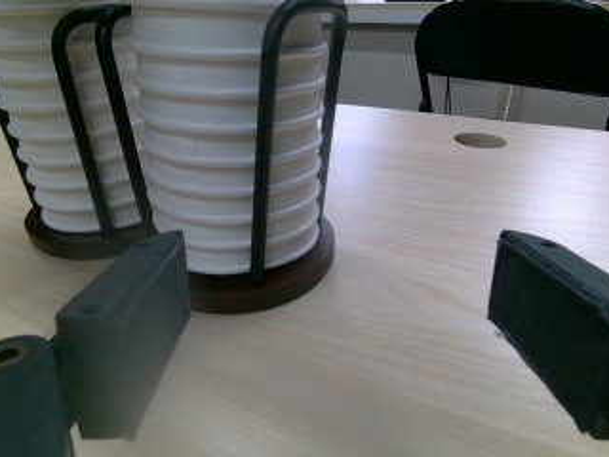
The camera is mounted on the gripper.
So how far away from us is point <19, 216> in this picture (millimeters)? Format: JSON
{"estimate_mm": 288}

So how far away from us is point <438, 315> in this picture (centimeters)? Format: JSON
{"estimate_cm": 19}

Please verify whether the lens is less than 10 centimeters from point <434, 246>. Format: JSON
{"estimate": false}

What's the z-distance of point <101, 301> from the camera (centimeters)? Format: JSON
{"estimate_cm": 7}

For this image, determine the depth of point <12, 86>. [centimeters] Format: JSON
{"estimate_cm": 20}

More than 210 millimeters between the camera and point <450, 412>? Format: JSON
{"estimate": false}

